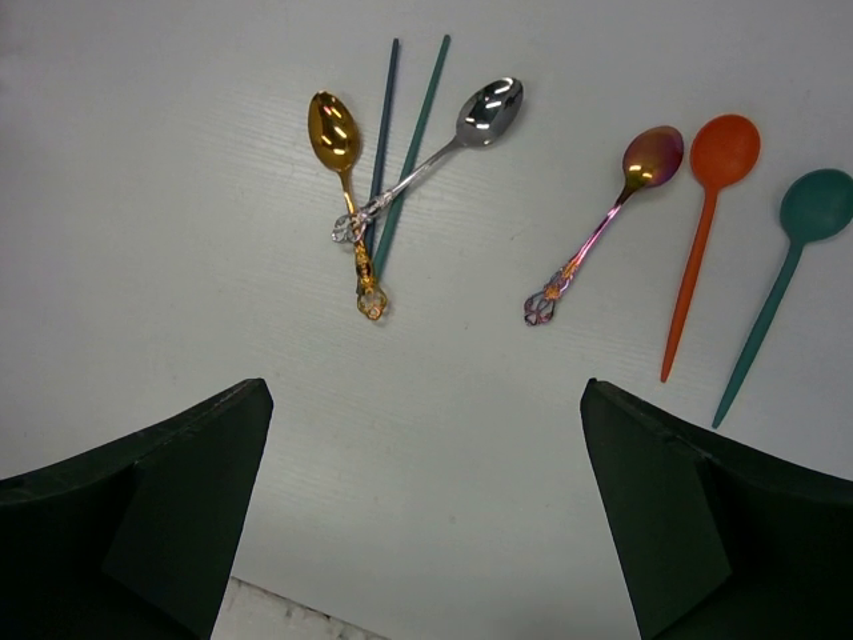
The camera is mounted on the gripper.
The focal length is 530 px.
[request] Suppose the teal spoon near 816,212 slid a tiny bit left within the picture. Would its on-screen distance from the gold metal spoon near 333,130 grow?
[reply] no
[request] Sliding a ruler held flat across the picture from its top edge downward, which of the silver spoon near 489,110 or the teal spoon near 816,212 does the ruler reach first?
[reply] the silver spoon
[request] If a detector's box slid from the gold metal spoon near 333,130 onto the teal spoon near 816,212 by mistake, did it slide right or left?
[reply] right
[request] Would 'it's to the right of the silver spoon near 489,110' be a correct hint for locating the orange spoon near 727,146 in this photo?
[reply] yes
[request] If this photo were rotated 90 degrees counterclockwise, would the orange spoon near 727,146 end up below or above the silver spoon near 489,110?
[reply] above
